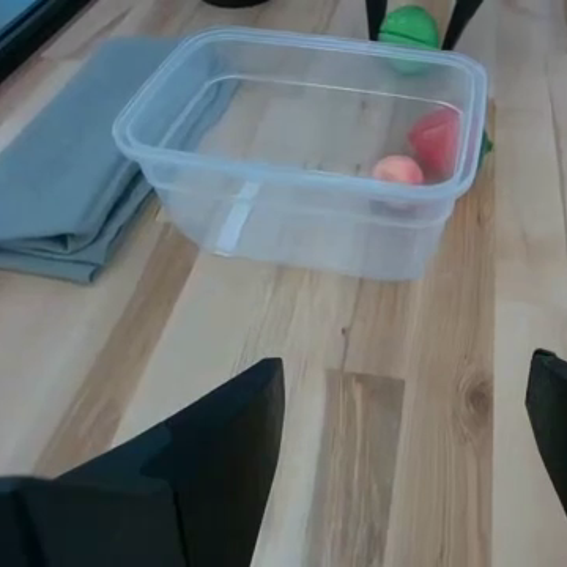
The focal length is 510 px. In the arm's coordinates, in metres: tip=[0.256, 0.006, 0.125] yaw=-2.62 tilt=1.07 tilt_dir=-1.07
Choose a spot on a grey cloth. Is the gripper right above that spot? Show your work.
Grey cloth: pixel (43, 213)
Going straight down, the gripper lands at: (368, 549)
Error right in the picture ≈ -0.189 m
Error up in the picture ≈ 0.170 m
Picture right, in the arm's axes = (cos(yaw), sin(yaw)) = (cos(-2.62), sin(-2.62)) = (-0.867, -0.498)
Picture up, in the arm's axes = (-sin(yaw), cos(yaw)) = (0.498, -0.867)
Move = error right * picture right + error up * picture up = -0.189 * (-0.867, -0.498) + 0.170 * (0.498, -0.867) = (0.249, -0.053) m
New position = tip + move = (0.256, 0.006) + (0.249, -0.053) = (0.505, -0.047) m
Length of the move = sqrt(0.249^2 + (-0.053)^2) = 0.255 m
Lined up (within 0.02 m)? 0.255 >= 0.02, so no
